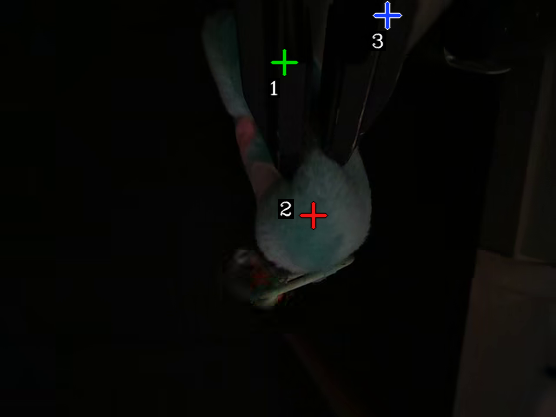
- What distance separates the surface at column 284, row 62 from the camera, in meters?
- 0.072 m
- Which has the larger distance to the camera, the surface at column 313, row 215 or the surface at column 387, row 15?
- the surface at column 313, row 215
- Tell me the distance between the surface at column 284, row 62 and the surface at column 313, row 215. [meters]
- 0.038 m
